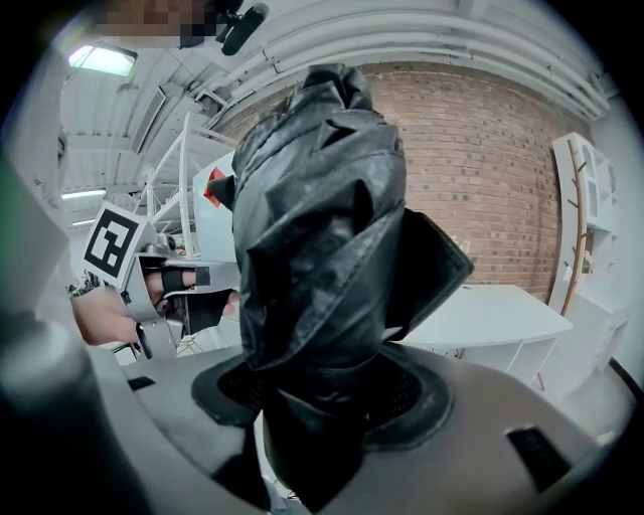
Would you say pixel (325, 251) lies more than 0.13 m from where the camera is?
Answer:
no
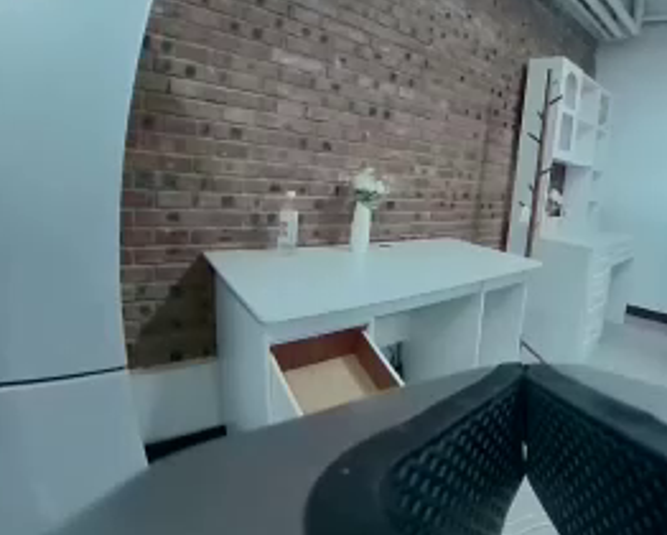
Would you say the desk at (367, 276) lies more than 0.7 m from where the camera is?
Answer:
yes
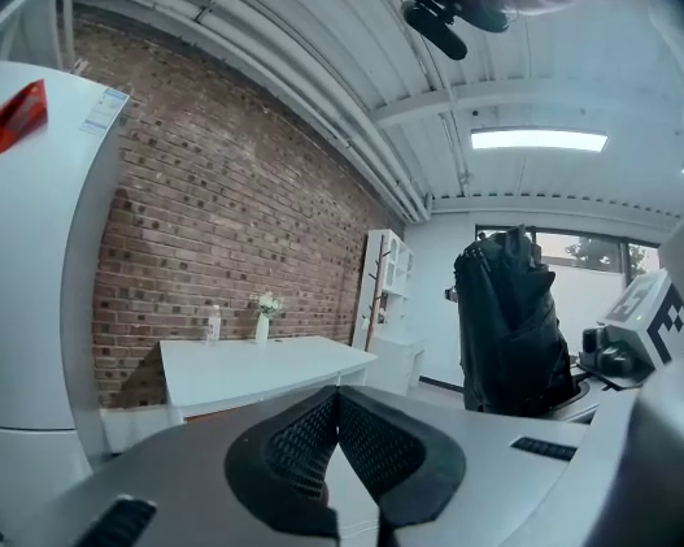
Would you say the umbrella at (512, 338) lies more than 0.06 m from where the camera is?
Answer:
yes
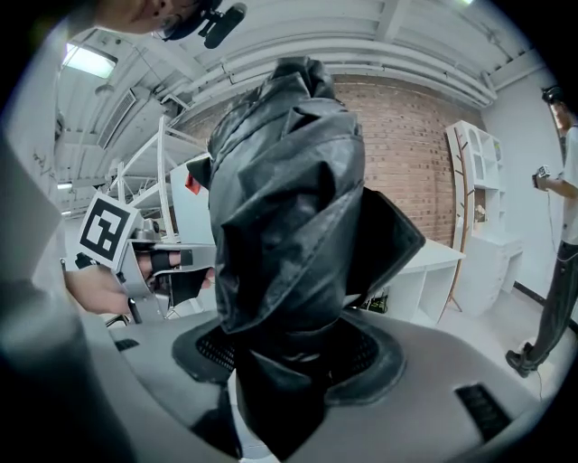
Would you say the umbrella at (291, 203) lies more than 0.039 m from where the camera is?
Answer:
yes
